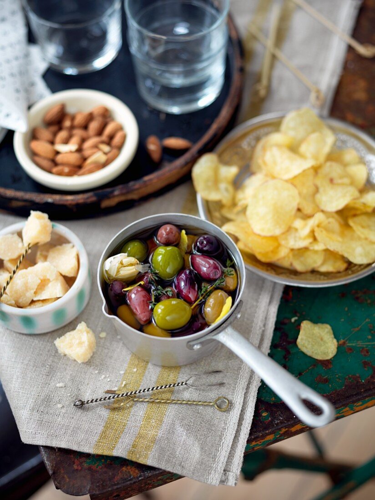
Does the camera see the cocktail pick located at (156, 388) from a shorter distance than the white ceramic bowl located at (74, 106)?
Yes.
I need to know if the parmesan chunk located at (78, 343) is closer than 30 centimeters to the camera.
No.
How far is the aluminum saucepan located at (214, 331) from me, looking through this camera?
Approximately 51.0 centimeters.
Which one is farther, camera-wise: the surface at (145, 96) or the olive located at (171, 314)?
The surface at (145, 96).
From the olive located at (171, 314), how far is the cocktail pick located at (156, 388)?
Approximately 6.6 centimeters.
